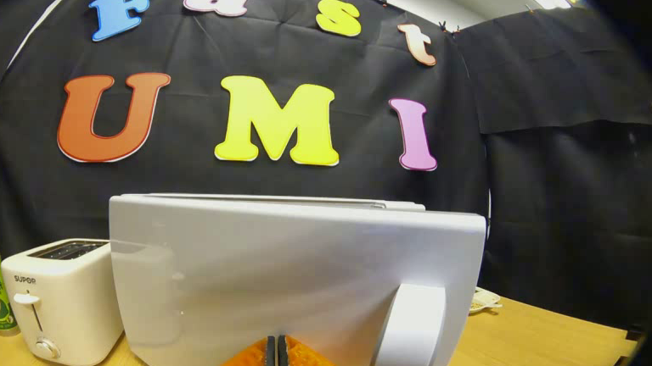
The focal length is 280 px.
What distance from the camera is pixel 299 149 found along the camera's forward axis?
2.275ft

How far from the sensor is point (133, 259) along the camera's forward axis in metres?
0.183

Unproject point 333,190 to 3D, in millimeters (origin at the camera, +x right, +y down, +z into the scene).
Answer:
(20, 21, 714)

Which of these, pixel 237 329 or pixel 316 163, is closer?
pixel 237 329

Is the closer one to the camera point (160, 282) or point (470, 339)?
point (160, 282)

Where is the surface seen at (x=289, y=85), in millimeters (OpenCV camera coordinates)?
(-93, -313, 716)

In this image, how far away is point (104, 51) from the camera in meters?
0.489

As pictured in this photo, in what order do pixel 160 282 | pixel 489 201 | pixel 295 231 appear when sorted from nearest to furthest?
pixel 295 231 → pixel 160 282 → pixel 489 201

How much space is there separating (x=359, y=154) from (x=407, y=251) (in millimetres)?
656

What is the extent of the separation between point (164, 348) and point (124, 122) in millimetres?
589

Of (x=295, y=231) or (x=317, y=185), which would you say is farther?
(x=317, y=185)

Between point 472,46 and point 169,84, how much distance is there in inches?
50.66

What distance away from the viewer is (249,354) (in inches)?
4.19

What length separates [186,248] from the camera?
159 millimetres

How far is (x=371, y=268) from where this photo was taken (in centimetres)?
12.7

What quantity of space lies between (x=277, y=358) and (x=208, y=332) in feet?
0.251

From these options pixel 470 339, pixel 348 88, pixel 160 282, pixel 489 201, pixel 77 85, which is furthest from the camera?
pixel 489 201

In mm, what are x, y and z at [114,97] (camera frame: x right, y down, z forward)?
(-510, -275, 498)

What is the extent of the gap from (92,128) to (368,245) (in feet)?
2.266

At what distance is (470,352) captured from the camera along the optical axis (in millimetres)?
294

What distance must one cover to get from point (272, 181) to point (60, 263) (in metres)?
0.509

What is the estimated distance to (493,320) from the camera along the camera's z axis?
393mm

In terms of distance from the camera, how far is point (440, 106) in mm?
950
